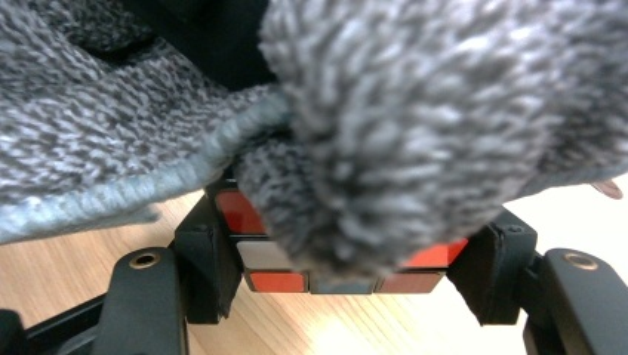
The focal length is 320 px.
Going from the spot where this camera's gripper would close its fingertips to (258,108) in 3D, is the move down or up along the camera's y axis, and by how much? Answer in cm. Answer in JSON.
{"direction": "up", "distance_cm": 2.0}

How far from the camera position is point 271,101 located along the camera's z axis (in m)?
0.06

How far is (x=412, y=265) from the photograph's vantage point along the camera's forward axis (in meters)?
0.08

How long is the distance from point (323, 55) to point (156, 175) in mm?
44

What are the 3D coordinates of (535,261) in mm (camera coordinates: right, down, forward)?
(48, 18, 69)

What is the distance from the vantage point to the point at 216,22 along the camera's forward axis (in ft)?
0.16

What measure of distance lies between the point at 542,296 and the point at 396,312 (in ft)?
0.40

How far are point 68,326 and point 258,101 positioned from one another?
2.08 inches

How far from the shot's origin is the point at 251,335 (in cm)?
14.4

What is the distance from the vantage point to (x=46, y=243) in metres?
0.14

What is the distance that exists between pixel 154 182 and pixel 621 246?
367 mm

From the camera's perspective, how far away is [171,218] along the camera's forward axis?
16.9cm

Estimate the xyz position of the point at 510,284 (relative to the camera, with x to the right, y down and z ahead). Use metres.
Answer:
(0.043, 0.023, 0.070)

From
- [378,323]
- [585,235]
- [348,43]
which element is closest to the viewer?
[348,43]

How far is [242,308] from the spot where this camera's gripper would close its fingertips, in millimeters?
79

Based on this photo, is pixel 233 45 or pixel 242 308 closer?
pixel 233 45

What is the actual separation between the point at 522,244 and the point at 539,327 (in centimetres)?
1.6

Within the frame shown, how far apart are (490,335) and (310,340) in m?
0.11

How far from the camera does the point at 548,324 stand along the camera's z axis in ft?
0.20

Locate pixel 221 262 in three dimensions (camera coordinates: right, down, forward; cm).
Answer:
(-2.0, 1.9, 7.2)

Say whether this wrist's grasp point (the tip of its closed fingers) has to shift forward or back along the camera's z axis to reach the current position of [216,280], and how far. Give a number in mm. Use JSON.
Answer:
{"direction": "back", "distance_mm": 42}

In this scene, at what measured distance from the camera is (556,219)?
27.1cm

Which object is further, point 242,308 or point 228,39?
point 242,308

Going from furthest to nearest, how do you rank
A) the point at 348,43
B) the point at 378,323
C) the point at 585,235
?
the point at 585,235, the point at 378,323, the point at 348,43

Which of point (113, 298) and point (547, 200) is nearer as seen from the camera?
point (113, 298)

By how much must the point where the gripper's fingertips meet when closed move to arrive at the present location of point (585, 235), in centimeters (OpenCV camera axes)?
(22.1, 4.3, 15.7)

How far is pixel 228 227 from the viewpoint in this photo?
74 mm
